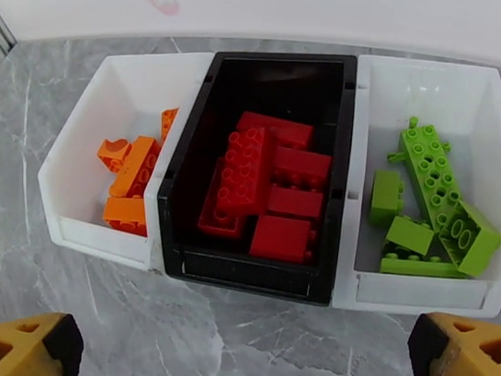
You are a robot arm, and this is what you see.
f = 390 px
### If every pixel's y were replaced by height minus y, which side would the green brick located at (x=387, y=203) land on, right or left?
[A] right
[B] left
A

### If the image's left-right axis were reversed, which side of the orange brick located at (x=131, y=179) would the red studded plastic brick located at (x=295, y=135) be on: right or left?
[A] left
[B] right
A

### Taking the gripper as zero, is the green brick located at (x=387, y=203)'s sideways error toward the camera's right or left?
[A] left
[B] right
B

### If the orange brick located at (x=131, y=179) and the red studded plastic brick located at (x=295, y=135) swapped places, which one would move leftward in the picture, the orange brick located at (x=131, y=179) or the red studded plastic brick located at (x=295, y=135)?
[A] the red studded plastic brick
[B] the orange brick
A

